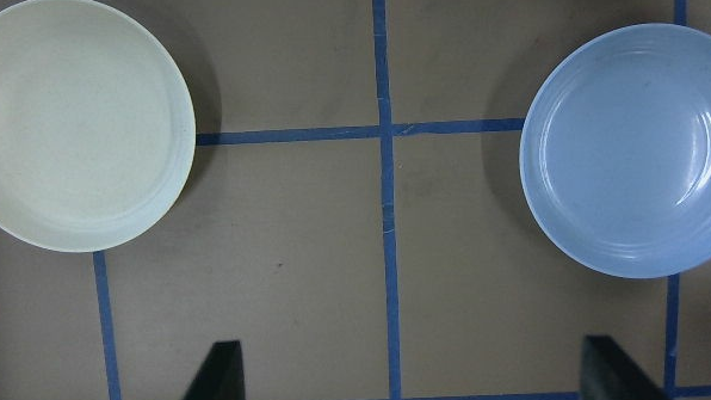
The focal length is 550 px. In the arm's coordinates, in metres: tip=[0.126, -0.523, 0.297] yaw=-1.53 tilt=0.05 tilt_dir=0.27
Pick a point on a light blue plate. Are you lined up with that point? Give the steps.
Light blue plate: pixel (635, 152)
Spot straight below the gripper: (387, 198)
Gap right in the image ≈ 0.202 m
Gap up in the image ≈ 0.034 m
Image right, in the arm's axes = (cos(yaw), sin(yaw)) = (cos(-1.53), sin(-1.53)) = (0.041, -0.999)
Image up, in the arm's axes = (-sin(yaw), cos(yaw)) = (0.999, 0.041)
Move = gap right × image right + gap up × image up = 0.202 × (0.041, -0.999) + 0.034 × (0.999, 0.041) = (0.042, -0.200) m
New position = tip + move = (0.126, -0.523) + (0.042, -0.200) = (0.168, -0.723) m
Distance to move = √(0.042² + (-0.200)²) = 0.204 m
Lined up (within 0.02 m)? 0.204 ≥ 0.02, so no
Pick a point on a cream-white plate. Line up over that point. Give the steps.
Cream-white plate: pixel (78, 122)
Spot straight below the gripper: (387, 198)
Gap right in the image ≈ -0.251 m
Gap up in the image ≈ 0.069 m
Image right, in the arm's axes = (cos(yaw), sin(yaw)) = (cos(-1.53), sin(-1.53)) = (0.041, -0.999)
Image up, in the arm's axes = (-sin(yaw), cos(yaw)) = (0.999, 0.041)
Move = gap right × image right + gap up × image up = -0.251 × (0.041, -0.999) + 0.069 × (0.999, 0.041) = (0.059, 0.254) m
New position = tip + move = (0.126, -0.523) + (0.059, 0.254) = (0.185, -0.269) m
Distance to move = √(0.059² + 0.254²) = 0.261 m
Lined up to begin with (within 0.02 m)? 0.261 ≥ 0.02, so no
